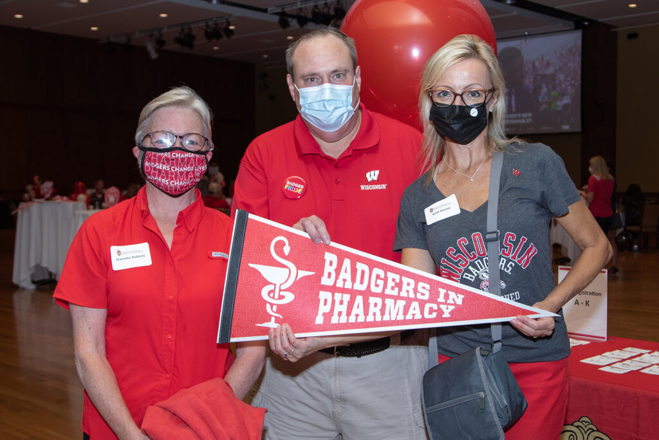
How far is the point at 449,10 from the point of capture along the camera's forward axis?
2465 mm

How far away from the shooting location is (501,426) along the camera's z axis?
1464 millimetres

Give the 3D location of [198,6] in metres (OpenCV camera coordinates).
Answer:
(-2.45, -4.00, 11.31)

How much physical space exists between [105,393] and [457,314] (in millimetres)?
889

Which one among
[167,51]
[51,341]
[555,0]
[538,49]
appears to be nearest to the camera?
[51,341]

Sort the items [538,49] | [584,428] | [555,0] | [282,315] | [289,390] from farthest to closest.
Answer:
[538,49] → [555,0] → [584,428] → [289,390] → [282,315]

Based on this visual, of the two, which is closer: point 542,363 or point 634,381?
point 542,363

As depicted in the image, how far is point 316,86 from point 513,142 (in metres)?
0.60

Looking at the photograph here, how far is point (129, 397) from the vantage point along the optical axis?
60.1 inches

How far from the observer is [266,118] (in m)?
18.6

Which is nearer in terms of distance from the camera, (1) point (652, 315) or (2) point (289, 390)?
(2) point (289, 390)

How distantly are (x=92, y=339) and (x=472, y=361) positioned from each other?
0.94m

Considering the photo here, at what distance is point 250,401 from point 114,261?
0.76m

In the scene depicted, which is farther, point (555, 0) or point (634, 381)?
point (555, 0)

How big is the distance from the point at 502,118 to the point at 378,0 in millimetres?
1088

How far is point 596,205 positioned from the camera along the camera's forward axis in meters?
8.53

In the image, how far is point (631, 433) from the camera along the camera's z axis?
2121mm

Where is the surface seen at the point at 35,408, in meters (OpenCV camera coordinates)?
(-1.90, 1.22, 3.90)

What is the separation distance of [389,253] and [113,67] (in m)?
15.2

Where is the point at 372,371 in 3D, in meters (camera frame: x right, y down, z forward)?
(0.13, 0.45, 1.78)

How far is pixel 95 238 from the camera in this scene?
1500 mm

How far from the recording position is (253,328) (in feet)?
4.95

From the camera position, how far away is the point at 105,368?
4.87 ft
